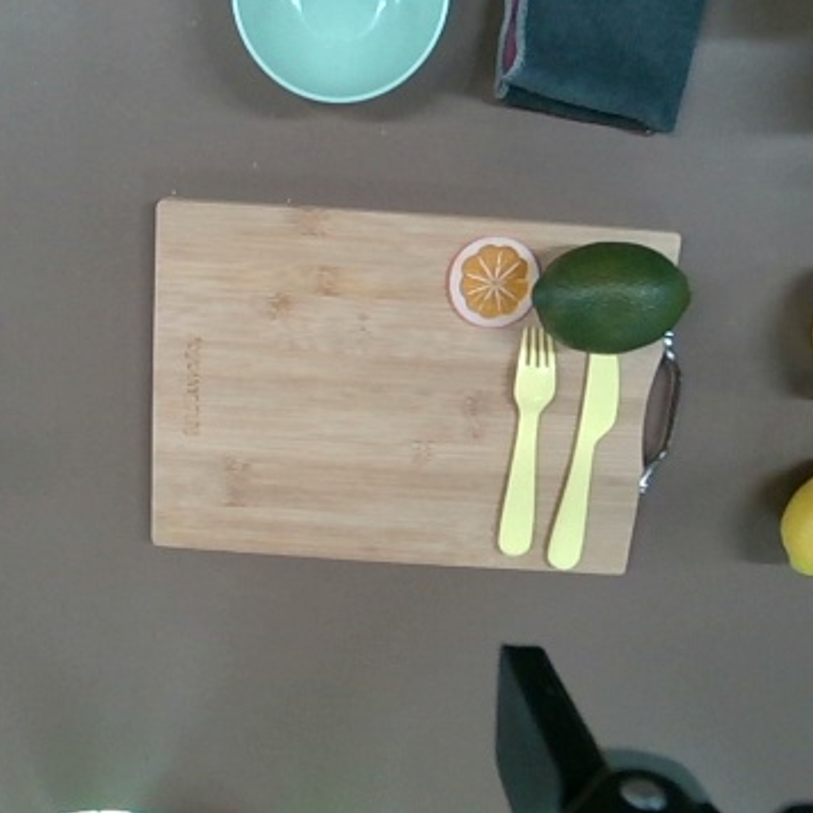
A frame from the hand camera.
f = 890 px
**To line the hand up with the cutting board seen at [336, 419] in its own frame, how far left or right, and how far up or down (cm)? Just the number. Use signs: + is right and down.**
3.6, 3.8

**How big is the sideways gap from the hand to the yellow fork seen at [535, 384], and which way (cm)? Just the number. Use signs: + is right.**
16.2

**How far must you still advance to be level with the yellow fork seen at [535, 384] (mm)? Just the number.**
400

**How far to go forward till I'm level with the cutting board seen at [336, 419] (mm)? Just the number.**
418

